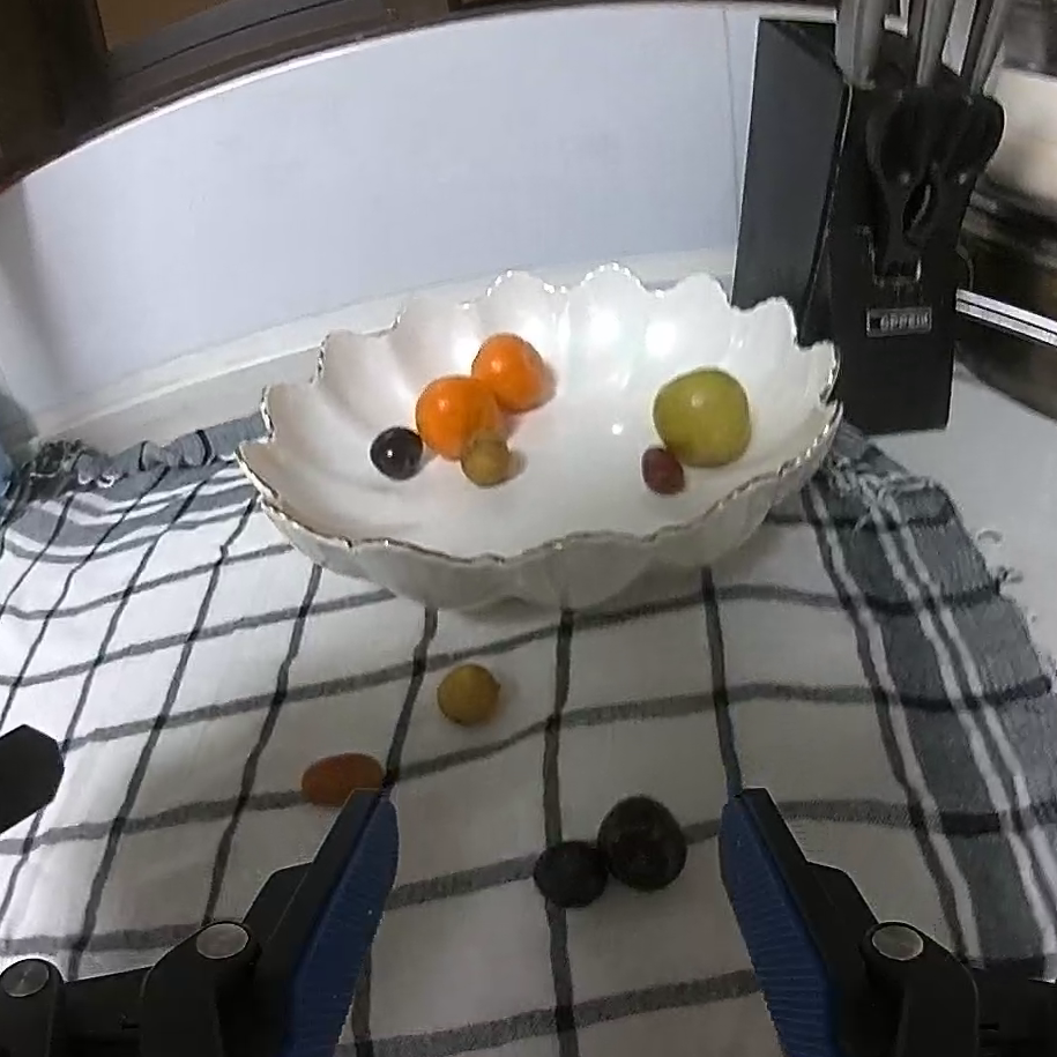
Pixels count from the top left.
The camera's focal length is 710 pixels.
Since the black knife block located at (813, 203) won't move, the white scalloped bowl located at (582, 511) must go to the right in the image to meet it.
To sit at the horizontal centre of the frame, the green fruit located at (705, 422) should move left.
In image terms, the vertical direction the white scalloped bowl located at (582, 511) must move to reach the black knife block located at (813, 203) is up.
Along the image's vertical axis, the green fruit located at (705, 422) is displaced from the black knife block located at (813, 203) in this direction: down.
